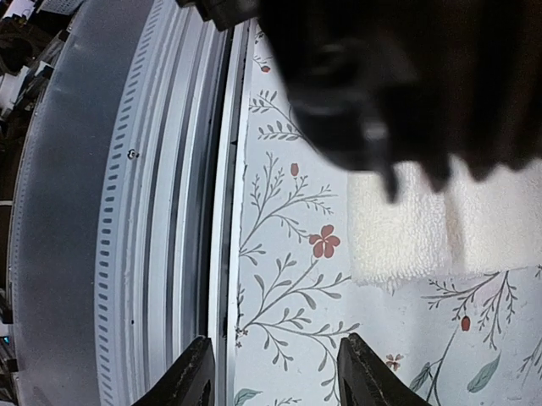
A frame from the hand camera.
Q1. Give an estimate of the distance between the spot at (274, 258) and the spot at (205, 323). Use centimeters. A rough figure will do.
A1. 8

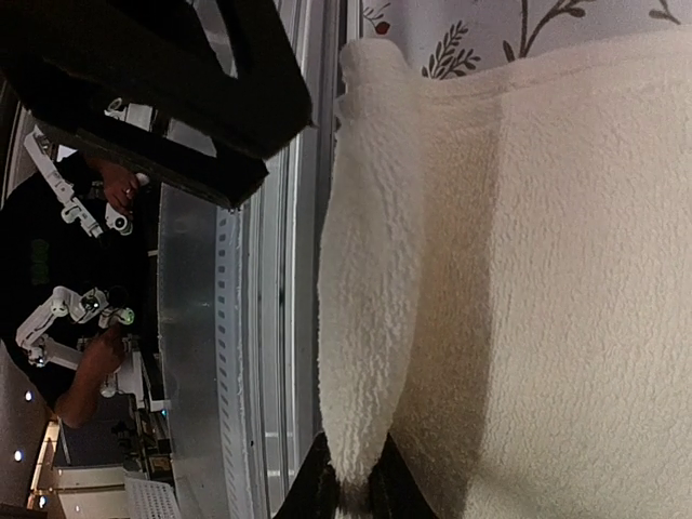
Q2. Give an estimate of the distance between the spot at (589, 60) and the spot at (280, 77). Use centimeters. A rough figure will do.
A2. 7

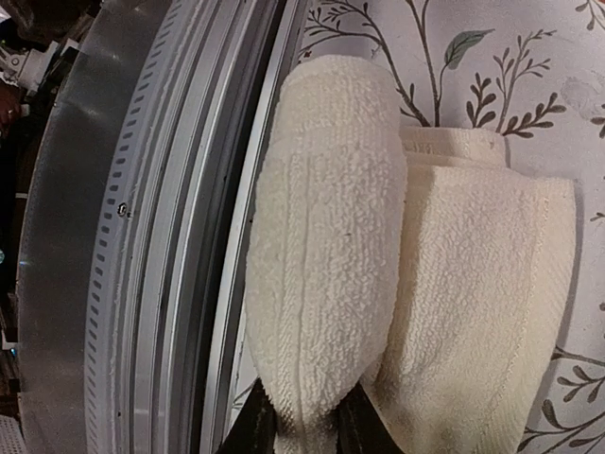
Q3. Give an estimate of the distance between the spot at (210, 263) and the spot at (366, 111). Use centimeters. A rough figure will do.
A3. 13

